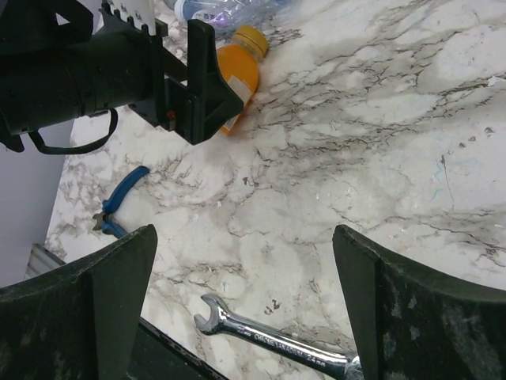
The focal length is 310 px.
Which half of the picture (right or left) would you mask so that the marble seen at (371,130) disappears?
right

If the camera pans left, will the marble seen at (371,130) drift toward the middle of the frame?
no

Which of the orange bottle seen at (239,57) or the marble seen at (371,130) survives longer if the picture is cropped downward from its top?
the marble

